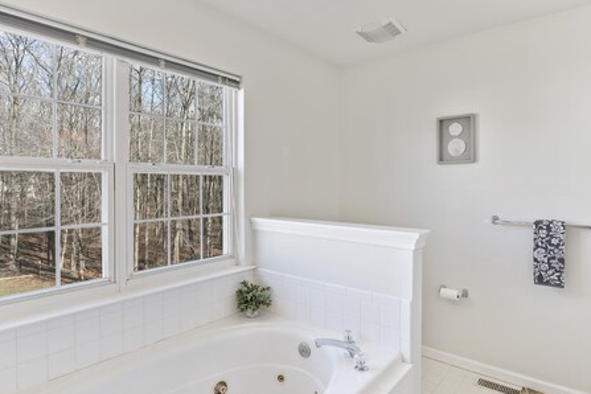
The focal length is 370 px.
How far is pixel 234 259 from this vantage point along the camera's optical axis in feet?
8.22

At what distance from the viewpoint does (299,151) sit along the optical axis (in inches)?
116

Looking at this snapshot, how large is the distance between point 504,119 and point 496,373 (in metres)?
1.77

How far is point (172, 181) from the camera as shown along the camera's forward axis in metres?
2.18

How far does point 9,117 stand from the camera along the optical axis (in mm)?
1562

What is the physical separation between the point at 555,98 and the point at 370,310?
5.93 ft

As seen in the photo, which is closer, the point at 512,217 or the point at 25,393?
the point at 25,393

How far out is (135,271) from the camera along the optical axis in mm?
1987

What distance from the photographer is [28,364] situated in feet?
5.03

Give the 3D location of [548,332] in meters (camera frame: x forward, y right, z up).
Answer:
(2.47, 1.63, -0.88)

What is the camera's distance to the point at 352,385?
1.61 metres

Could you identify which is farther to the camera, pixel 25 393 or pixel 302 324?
pixel 302 324

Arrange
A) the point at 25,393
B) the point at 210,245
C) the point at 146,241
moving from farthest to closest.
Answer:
the point at 210,245 > the point at 146,241 > the point at 25,393

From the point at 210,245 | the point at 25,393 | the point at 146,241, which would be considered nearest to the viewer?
the point at 25,393

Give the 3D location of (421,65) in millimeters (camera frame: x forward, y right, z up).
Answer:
(2926, 988, 1046)

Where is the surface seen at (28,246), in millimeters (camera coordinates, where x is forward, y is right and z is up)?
(1644, -1236, -228)

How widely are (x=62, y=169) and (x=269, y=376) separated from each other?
160cm

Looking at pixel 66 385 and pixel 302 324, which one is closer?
pixel 66 385

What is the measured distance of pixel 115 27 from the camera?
1804 mm

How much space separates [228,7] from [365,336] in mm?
2134

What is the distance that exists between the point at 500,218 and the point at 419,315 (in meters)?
1.09

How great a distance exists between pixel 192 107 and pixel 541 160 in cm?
229

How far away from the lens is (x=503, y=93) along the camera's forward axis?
2.59 metres
